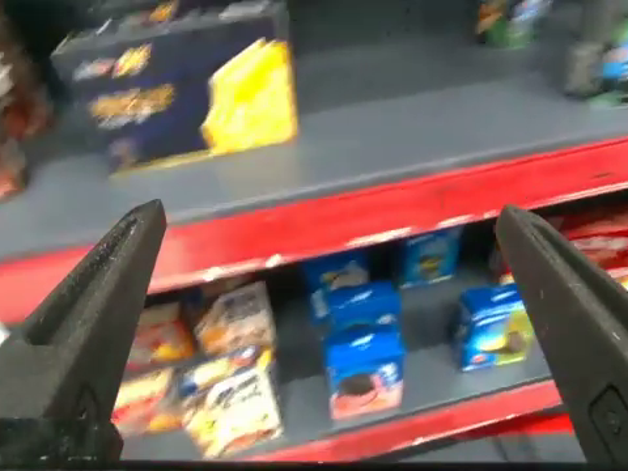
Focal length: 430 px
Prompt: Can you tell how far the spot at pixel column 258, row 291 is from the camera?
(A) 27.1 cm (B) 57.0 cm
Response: (B)

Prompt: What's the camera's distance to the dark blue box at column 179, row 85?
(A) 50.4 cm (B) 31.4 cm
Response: (B)

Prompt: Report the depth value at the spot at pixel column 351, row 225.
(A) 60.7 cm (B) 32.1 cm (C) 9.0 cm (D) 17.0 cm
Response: (B)

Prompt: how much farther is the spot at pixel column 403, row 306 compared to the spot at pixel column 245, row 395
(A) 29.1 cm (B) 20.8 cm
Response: (B)

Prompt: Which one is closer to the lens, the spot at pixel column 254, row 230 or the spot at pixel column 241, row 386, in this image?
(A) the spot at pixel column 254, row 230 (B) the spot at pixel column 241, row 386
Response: (A)

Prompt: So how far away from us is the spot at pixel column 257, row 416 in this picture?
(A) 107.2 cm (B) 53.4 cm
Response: (B)

